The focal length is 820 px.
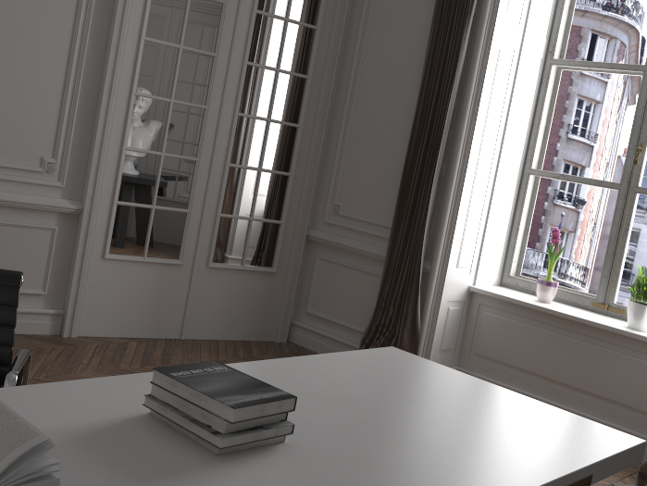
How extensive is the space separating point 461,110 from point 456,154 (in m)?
0.27

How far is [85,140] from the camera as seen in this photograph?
4.82 meters

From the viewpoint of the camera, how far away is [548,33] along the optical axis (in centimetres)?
534

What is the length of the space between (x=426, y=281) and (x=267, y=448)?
3.48 metres

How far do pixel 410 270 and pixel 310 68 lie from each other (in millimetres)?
1534

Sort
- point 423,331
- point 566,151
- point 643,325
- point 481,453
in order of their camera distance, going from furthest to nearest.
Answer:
point 566,151, point 423,331, point 643,325, point 481,453

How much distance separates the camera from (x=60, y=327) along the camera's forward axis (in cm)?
493

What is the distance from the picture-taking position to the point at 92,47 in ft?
15.5

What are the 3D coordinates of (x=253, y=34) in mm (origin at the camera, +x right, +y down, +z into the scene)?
(-452, -1339, 5202)

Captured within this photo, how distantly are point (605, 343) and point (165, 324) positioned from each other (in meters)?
2.69

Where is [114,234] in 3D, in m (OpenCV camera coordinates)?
(-1.27, -0.05, 4.98)

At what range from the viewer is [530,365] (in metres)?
5.04

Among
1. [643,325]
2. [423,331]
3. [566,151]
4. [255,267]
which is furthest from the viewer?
[566,151]

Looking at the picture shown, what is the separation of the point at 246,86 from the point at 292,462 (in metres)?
3.88

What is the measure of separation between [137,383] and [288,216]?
3662mm

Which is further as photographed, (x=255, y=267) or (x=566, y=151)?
(x=566, y=151)

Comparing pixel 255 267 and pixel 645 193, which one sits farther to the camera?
pixel 255 267

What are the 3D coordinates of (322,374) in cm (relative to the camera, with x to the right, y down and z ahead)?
(0, 38, 237)

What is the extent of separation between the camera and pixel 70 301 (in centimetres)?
488

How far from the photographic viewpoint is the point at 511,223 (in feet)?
18.0

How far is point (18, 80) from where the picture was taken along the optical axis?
4.55 m

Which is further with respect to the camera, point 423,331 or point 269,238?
point 269,238

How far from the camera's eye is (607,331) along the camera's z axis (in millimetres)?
4739
